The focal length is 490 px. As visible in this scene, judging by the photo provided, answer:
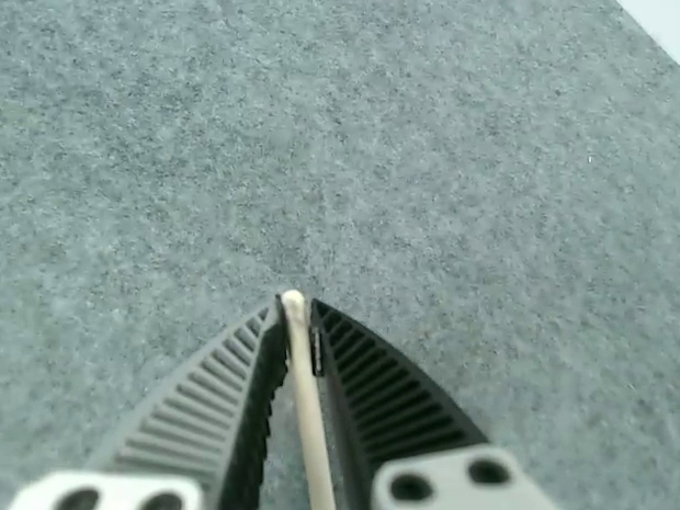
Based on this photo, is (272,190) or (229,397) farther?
(272,190)

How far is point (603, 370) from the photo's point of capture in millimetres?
233

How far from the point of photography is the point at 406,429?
8.7 centimetres

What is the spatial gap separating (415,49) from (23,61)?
191 millimetres

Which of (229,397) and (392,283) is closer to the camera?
(229,397)

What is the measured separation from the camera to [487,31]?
305 millimetres

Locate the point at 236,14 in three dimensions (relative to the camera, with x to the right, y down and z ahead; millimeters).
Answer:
(-52, -120, 248)

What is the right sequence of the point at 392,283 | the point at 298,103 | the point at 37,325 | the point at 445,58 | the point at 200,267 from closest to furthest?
the point at 37,325 → the point at 200,267 → the point at 392,283 → the point at 298,103 → the point at 445,58

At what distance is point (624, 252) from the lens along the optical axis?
0.267m

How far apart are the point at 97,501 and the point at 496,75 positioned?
291 mm

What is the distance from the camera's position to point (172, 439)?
0.085 m

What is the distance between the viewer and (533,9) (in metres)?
0.329

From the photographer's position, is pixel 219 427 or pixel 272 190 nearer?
pixel 219 427

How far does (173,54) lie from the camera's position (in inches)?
8.94

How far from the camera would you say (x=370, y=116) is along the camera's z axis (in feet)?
0.818

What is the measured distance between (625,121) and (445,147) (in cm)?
13.9

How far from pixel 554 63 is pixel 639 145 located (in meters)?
0.073

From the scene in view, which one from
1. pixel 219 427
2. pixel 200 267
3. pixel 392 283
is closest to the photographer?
pixel 219 427

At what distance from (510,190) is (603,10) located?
7.88 inches

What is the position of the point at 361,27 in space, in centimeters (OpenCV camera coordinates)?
(1.2, -12.4, 27.2)

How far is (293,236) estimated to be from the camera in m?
0.210

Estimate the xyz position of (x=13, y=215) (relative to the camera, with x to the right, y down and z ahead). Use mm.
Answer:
(-118, -14, 180)

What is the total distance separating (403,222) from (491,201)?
54mm
